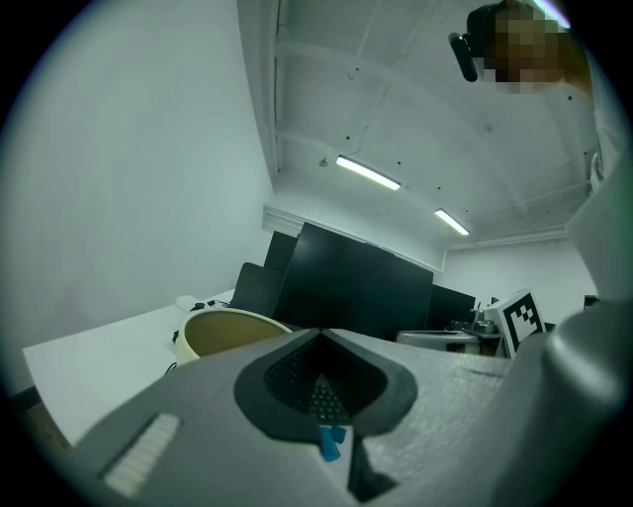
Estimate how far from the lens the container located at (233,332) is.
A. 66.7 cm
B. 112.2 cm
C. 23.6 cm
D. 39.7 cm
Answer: C.
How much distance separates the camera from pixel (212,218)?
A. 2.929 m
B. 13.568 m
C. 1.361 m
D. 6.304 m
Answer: C.
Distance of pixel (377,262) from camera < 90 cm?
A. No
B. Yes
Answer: B.
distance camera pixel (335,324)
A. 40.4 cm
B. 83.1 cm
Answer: A.
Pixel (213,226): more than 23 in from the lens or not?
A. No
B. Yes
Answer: B.
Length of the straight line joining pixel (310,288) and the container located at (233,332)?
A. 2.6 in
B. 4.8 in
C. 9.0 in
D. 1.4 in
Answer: C.
